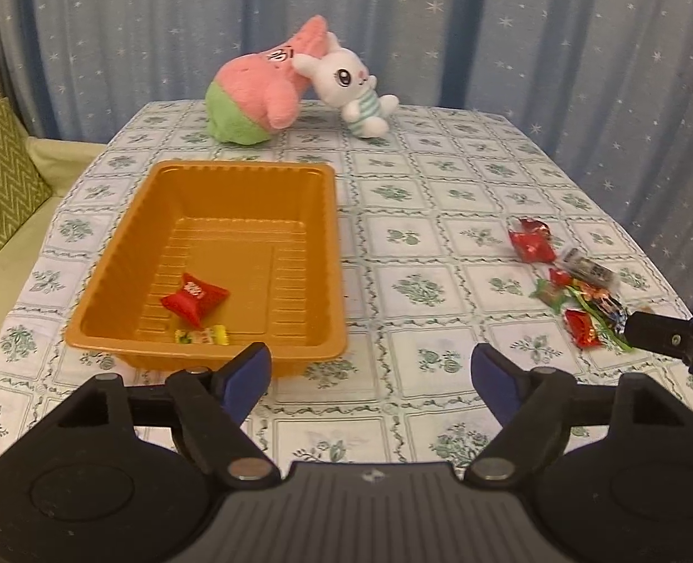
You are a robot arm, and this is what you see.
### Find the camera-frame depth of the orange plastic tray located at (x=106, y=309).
About 30.3 centimetres.

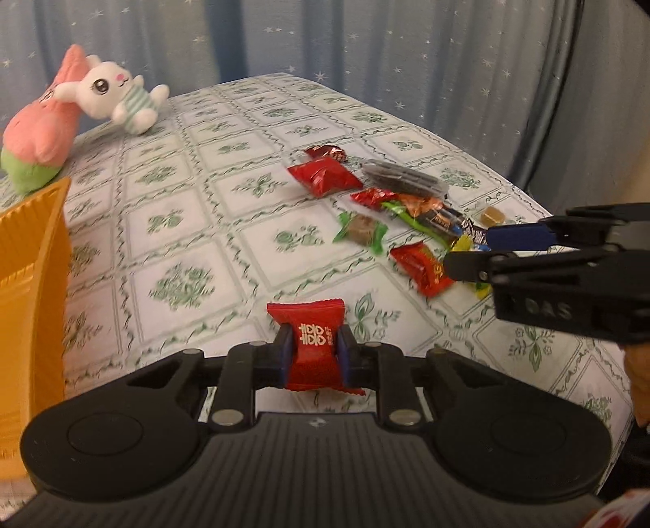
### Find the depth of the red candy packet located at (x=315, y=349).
About 13.7 centimetres.

